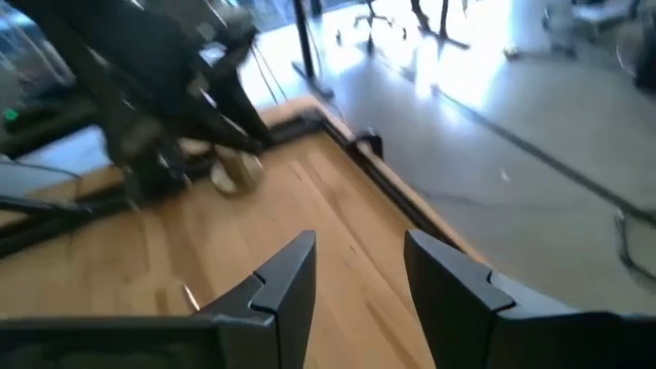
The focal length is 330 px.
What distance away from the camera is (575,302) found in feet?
4.12

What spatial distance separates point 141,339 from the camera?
1.36 inches

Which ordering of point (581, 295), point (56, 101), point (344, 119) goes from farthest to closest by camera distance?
point (344, 119) → point (581, 295) → point (56, 101)

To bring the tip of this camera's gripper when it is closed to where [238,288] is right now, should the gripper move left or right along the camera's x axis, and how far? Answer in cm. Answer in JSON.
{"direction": "left", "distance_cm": 3.0}

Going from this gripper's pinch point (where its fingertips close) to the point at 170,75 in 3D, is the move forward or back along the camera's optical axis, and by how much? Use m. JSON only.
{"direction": "forward", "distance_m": 0.158}

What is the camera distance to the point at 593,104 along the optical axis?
213.5 centimetres

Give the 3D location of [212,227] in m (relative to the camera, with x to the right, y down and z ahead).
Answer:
(-0.215, 0.074, 0.584)

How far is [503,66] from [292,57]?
180.9 cm

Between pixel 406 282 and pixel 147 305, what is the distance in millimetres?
381

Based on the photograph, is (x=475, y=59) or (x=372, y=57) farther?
(x=372, y=57)

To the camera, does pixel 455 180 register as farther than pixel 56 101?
Yes

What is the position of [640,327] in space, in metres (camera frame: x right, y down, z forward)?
(0.032, 0.015, 0.035)

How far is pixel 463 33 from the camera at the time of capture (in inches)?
120.63

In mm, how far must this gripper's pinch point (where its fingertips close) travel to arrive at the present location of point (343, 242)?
428

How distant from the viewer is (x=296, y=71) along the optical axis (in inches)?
114.52

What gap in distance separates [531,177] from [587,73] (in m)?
1.31

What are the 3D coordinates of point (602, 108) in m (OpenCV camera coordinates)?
(1.706, -0.489, 2.100)

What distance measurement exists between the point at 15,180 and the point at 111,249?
0.39 metres

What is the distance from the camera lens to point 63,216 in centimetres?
60.4

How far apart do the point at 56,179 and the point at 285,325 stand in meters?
0.90

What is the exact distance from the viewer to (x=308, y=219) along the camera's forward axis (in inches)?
22.53

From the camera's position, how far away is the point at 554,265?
54.02 inches

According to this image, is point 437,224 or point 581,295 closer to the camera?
point 437,224

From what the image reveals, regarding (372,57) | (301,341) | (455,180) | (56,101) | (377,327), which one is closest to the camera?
(301,341)

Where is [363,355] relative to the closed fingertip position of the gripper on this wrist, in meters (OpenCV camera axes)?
(0.025, 0.191, 0.298)

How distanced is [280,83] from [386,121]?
104.1cm

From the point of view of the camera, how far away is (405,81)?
2612 mm
